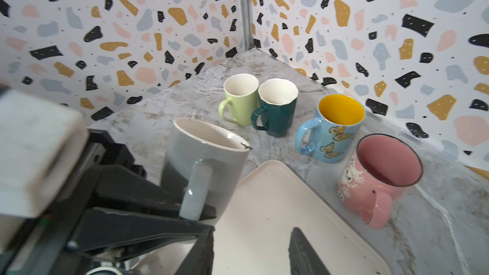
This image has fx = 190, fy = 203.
- Treating the picture as a map oriented with north at the top, which is further south: the pink mug at (384, 168) or the teal mug at (277, 92)?
- The pink mug.
- Which of the pink mug at (384, 168) or the teal mug at (277, 92) leaves more empty space between itself and the top of the image?
- The pink mug.
- In a left-right mirrored copy of this photo, which side shows the pink mug at (384, 168), right or left?
- Left.
- A cursor meant for the pink mug at (384, 168) was placed on the teal mug at (277, 92) by mistake. Which direction, as seen in this photo, corrects it: left or right?
- Right.
